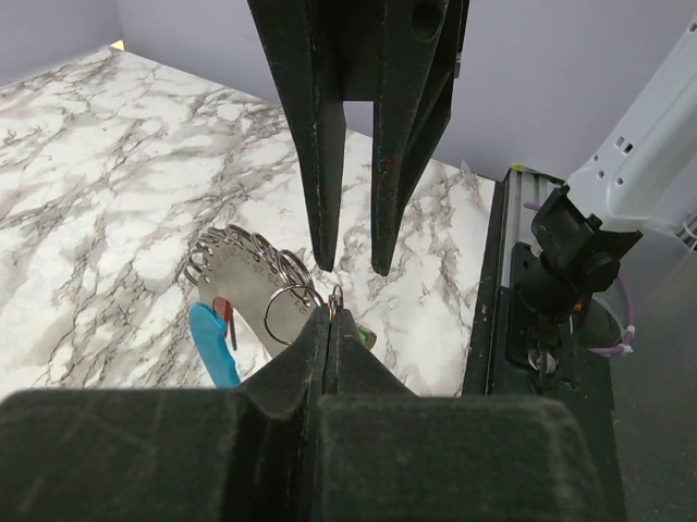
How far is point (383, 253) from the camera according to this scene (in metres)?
0.149

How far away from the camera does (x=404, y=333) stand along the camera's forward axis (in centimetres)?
44.1

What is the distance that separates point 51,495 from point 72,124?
2.234 feet

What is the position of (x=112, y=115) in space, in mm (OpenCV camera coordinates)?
(-340, -214, 601)

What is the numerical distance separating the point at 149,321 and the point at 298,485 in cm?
37.6

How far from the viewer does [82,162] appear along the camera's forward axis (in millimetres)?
521

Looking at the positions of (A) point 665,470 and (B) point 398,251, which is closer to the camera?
(A) point 665,470

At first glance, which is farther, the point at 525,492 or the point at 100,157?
the point at 100,157

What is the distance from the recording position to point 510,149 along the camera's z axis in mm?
705

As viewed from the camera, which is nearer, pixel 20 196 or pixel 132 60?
pixel 20 196

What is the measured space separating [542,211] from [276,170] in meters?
0.345

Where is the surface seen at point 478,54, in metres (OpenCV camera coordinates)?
(0.187, -0.311, 0.622)

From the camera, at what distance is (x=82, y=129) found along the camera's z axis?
0.566 m

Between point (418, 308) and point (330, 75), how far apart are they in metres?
0.346

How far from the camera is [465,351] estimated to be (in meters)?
0.440

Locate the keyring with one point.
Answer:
(245, 272)

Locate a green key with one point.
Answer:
(366, 339)

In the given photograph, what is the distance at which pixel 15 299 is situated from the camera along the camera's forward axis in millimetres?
379

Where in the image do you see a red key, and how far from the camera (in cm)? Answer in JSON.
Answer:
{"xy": [223, 313], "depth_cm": 19.2}

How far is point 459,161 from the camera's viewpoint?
745mm
